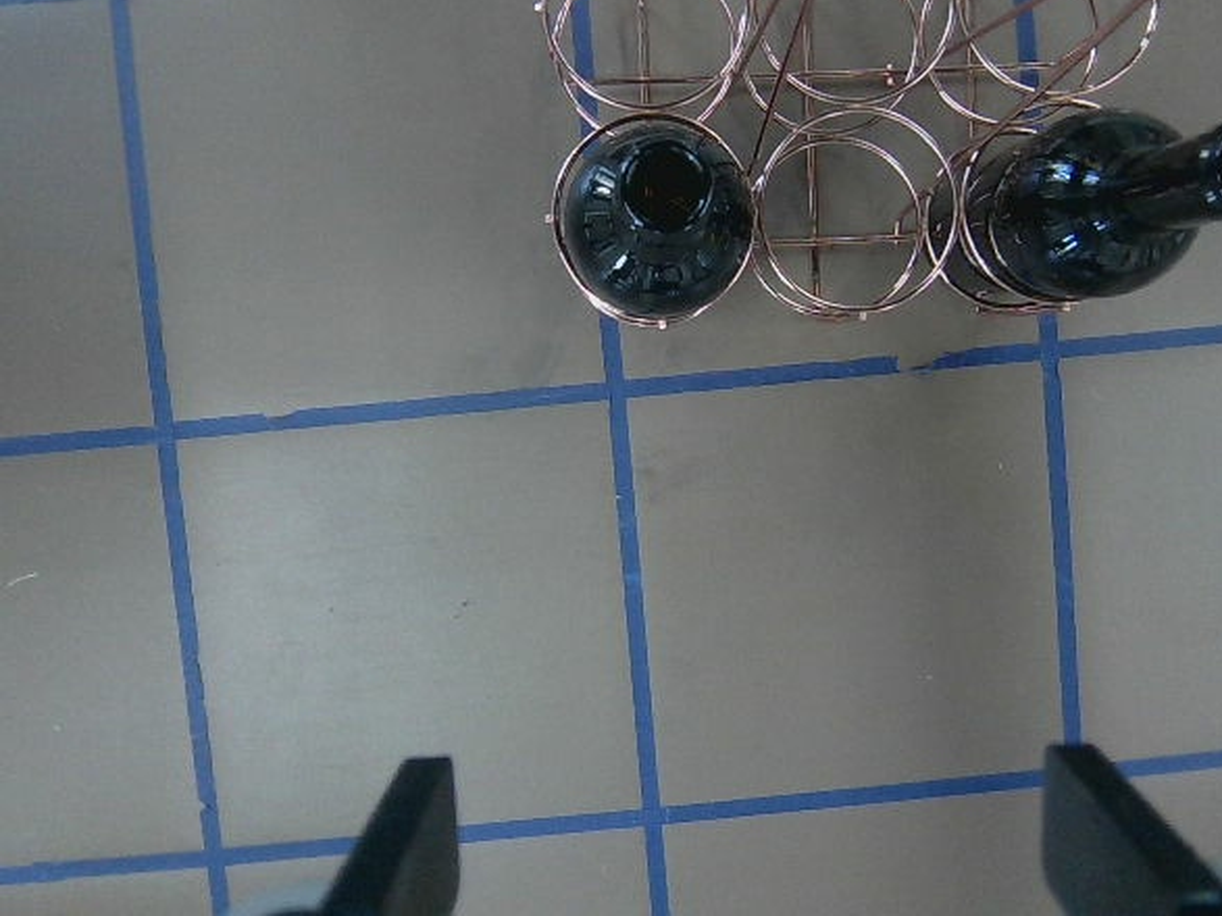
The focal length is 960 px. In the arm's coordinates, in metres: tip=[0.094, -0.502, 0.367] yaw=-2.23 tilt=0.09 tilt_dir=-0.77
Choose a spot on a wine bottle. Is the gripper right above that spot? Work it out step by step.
Wine bottle: at (1093, 207)
Going straight down, the gripper lands at: (689, 519)
Offset right in the picture ≈ 0.143 m
Offset up in the picture ≈ 0.130 m
Picture right, in the arm's axes = (cos(yaw), sin(yaw)) = (cos(-2.23), sin(-2.23)) = (-0.612, -0.790)
Picture up, in the arm's axes = (-sin(yaw), cos(yaw)) = (0.790, -0.612)
Move = offset right × picture right + offset up × picture up = 0.143 × (-0.612, -0.790) + 0.130 × (0.790, -0.612) = (0.015, -0.193) m
New position = tip + move = (0.094, -0.502) + (0.015, -0.193) = (0.109, -0.695) m
Length of the move = √(0.015² + (-0.193)²) = 0.194 m
Lined up (within 0.02 m)? 0.194 ≥ 0.02, so no
